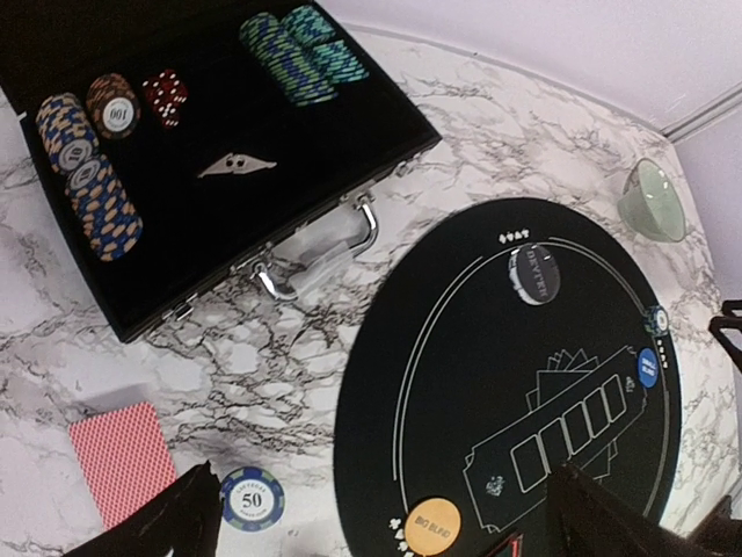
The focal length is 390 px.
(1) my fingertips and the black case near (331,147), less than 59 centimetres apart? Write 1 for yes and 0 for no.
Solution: 1
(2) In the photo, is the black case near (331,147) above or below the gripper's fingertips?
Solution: above
